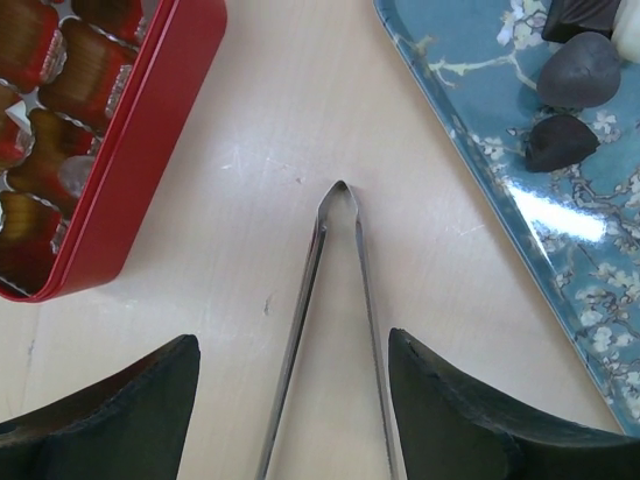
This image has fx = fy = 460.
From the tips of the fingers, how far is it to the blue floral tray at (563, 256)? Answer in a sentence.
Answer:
The fingertips are 0.158 meters from the blue floral tray at (563, 256).
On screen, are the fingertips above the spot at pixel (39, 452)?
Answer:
Yes.
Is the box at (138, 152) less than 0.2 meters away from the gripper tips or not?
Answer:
Yes.
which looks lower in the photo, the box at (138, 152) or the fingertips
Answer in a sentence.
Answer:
The fingertips are lower in the photo.
